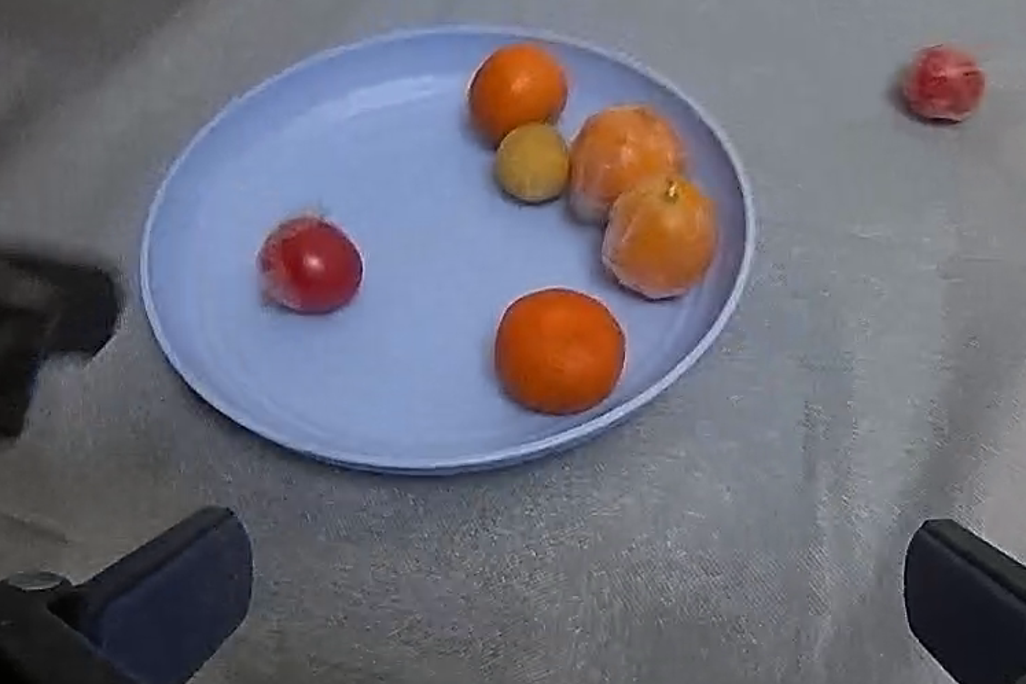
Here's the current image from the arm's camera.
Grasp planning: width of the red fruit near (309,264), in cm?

That'd be about 3.4 centimetres.

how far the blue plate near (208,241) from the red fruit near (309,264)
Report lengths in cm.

I'd say 5.0 centimetres.

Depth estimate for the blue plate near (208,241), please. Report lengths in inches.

Approximately 13.1 inches.

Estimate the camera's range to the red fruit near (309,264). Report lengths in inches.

Roughly 12.2 inches.

